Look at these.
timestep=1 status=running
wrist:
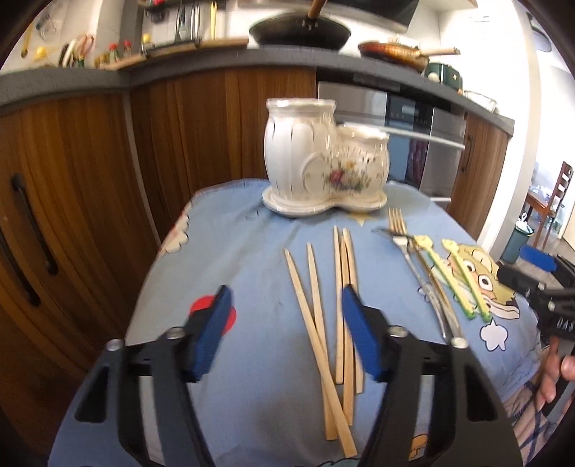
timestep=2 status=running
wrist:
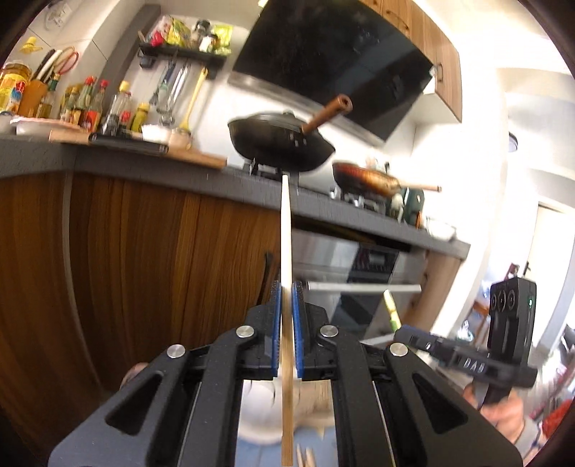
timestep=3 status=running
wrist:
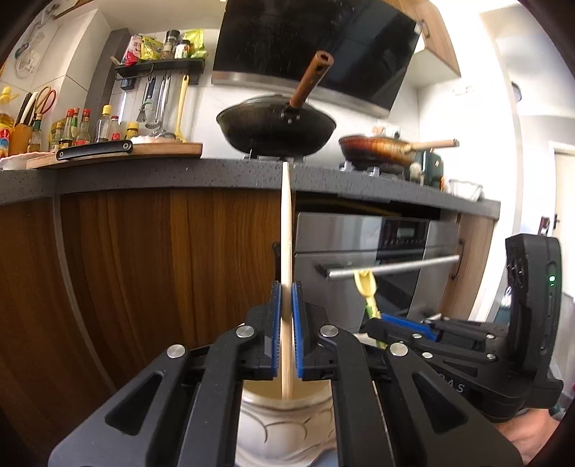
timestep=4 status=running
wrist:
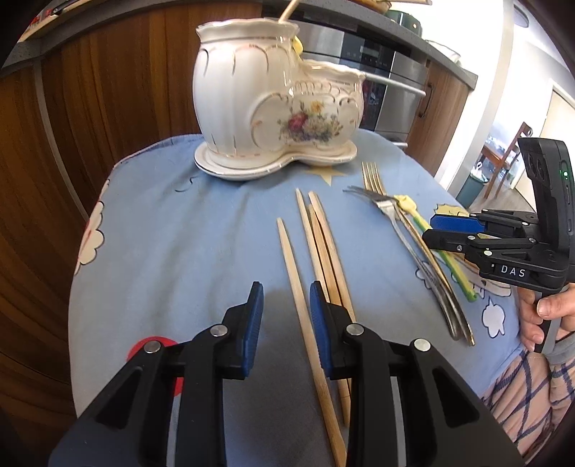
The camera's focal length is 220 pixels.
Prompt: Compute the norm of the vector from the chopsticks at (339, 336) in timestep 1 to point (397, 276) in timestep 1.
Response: about 9.6 cm

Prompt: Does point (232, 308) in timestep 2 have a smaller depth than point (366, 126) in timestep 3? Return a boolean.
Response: true

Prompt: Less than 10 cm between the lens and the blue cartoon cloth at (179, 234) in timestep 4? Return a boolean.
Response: false

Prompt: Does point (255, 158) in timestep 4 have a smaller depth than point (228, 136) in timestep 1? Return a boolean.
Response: true

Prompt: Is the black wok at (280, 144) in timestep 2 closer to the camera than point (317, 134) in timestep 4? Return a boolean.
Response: false

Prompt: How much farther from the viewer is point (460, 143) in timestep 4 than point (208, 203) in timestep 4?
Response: about 61.3 cm

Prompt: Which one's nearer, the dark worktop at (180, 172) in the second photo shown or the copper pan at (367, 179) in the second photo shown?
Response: the dark worktop

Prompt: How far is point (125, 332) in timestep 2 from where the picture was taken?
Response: about 37.5 cm

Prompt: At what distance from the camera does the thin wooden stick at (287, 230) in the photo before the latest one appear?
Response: about 13.7 cm

